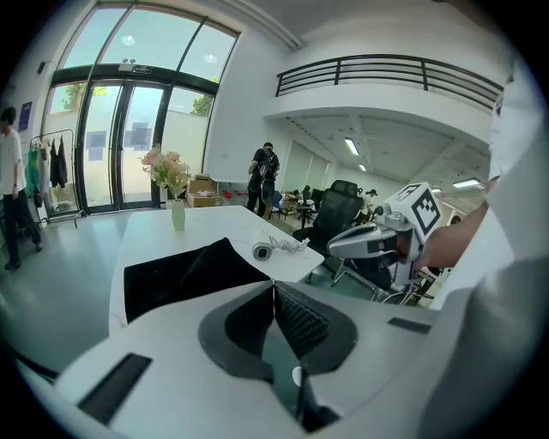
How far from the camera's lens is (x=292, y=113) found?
2420mm

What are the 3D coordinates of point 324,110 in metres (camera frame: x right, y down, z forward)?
(0.923, -1.974, 1.894)

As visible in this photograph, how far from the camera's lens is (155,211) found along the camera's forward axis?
0.560 m

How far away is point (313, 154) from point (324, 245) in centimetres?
447.4

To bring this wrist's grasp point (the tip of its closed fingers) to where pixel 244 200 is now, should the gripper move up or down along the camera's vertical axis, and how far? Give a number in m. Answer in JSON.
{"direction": "up", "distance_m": 0.406}

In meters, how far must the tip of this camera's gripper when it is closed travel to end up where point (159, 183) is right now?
0.492

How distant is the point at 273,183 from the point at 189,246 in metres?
2.170

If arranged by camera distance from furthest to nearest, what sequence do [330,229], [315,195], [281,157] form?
[315,195], [281,157], [330,229]

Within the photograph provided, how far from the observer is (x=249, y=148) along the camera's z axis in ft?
9.651

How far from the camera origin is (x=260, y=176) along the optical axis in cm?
224.8

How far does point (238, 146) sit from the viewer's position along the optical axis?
8.970ft

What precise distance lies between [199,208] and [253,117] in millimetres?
3051

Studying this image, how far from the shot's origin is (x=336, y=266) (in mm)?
1570

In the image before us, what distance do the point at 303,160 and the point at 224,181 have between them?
10.576 ft

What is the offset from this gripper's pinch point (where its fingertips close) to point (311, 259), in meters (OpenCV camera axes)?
(0.143, 0.117, 0.388)

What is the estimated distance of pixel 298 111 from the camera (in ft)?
7.470

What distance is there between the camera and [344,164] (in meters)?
5.048

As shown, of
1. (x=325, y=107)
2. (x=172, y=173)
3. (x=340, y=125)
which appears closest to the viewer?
(x=172, y=173)

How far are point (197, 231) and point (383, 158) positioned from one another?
16.857 ft

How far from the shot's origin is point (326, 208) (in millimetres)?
1590

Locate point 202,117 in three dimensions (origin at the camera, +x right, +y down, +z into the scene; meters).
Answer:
(-1.533, -2.136, 2.165)

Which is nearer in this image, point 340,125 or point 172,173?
point 172,173

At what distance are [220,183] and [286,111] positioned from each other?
2.142 meters

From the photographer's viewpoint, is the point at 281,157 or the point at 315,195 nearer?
the point at 281,157

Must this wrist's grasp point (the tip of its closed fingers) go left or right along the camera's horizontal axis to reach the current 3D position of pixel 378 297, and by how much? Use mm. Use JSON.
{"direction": "right", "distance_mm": 1174}

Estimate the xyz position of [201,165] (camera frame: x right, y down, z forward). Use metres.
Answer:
(-1.628, -1.145, 2.552)
